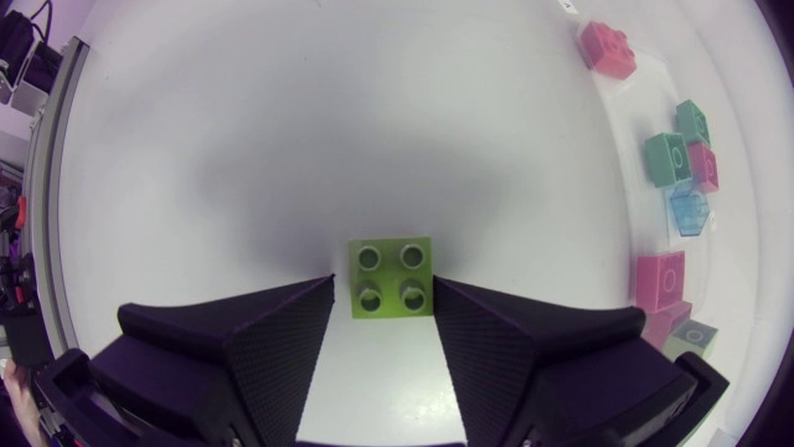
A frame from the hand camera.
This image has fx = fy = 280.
[request] I need the width of the green brick located at <390, 261>.
[reply] Something like 3.0 cm.
[request] Report the depth value at the green brick located at <390, 261>.
[reply] 10.4 cm, roughly.
